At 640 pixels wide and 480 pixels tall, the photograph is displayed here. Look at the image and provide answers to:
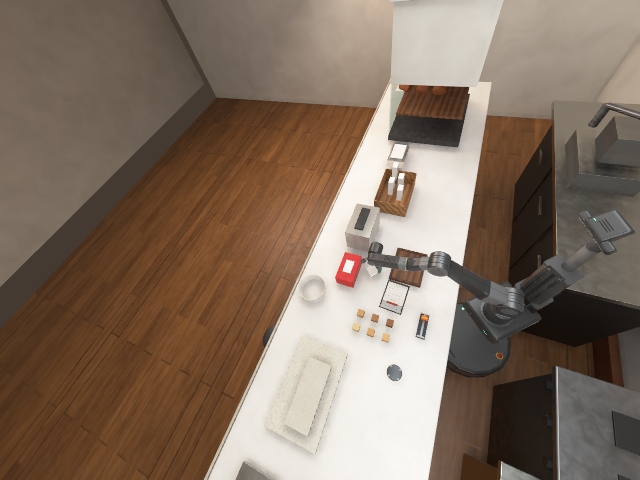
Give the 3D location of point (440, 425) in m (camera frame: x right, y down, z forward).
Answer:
(0.919, 1.415, 2.045)

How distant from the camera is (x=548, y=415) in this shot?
134.4 cm

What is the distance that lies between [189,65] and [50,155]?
10.060ft

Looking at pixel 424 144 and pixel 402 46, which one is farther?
pixel 424 144

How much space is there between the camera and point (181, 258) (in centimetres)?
335.8

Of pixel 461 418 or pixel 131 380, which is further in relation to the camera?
pixel 131 380

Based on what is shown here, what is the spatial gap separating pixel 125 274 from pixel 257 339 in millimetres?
2051

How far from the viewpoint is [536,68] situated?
10.271ft

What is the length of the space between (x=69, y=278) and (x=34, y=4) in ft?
11.33

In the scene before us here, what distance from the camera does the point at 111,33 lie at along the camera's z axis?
412.2 cm

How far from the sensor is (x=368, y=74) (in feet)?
12.82

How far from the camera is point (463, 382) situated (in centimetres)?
216.3

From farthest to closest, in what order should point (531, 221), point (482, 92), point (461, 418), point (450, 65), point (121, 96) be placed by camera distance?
point (121, 96)
point (482, 92)
point (531, 221)
point (461, 418)
point (450, 65)

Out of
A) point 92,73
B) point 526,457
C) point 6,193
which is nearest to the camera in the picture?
point 526,457

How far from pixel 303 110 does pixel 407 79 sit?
3.01m

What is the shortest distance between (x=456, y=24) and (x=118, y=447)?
13.482ft

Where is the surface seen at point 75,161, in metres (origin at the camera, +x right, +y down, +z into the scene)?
(-3.724, -1.196, 4.083)

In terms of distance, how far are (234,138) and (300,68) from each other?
1538 millimetres

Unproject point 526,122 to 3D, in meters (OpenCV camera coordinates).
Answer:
(2.736, -1.557, 3.552)

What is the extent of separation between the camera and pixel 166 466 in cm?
221.6

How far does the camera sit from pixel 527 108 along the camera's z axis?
3503 mm

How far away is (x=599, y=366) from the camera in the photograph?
6.615ft
